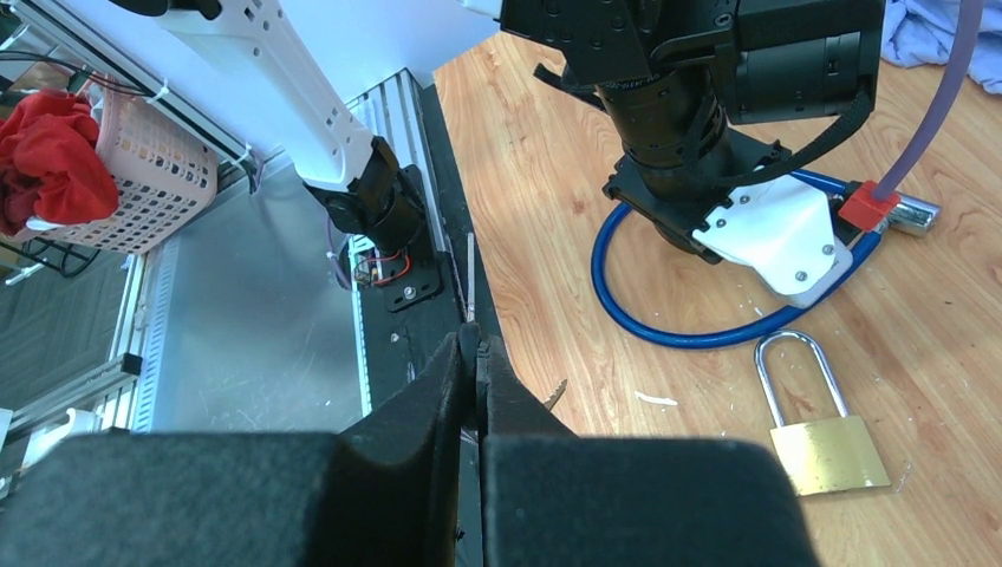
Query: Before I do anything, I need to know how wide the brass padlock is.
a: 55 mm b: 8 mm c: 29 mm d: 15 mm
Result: a
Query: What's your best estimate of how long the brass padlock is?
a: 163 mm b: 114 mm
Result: b
